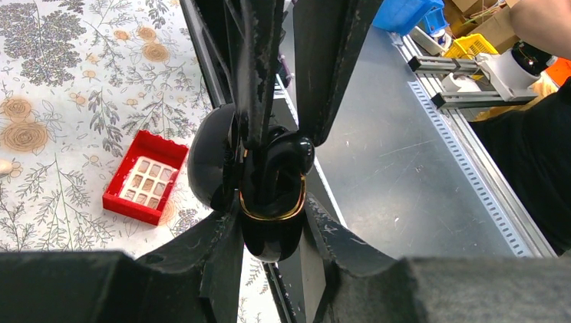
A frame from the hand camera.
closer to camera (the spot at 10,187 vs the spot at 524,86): the spot at 10,187
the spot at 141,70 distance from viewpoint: 0.480 meters
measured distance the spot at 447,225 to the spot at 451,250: 0.044 meters
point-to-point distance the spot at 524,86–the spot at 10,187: 1.107 meters
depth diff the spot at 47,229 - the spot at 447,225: -0.243 meters
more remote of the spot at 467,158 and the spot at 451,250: the spot at 467,158
